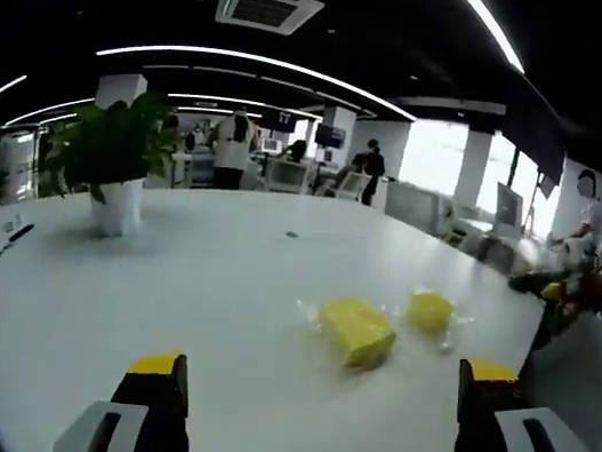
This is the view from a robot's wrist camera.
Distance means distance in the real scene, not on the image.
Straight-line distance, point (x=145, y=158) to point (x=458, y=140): 5520 millimetres.
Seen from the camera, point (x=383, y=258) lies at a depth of 616 millimetres.
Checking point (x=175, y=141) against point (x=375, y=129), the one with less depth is point (x=175, y=141).
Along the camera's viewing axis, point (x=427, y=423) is 164 millimetres out.
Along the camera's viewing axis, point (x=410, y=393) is 209 millimetres out.
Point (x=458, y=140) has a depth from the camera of 4166 millimetres.
